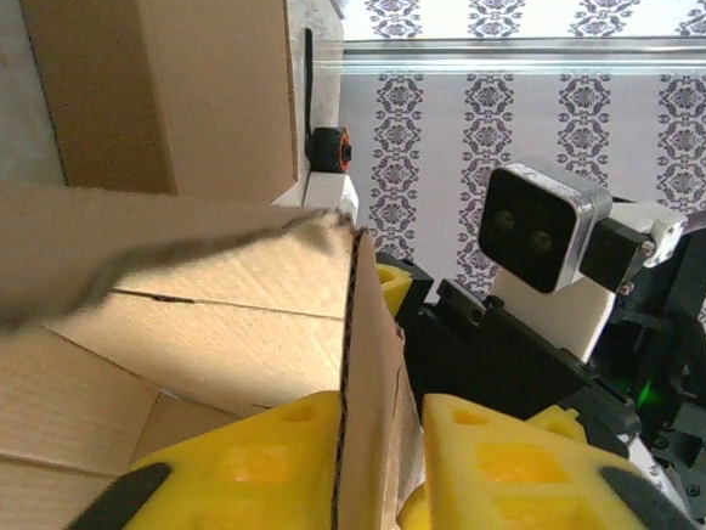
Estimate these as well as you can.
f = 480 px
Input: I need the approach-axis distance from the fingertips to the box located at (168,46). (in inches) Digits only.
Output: 5.1
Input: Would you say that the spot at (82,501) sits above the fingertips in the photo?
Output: no
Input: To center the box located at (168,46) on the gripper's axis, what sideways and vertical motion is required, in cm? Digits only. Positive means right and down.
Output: [-8.5, -5.9]
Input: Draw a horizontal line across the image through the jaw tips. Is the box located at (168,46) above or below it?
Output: above
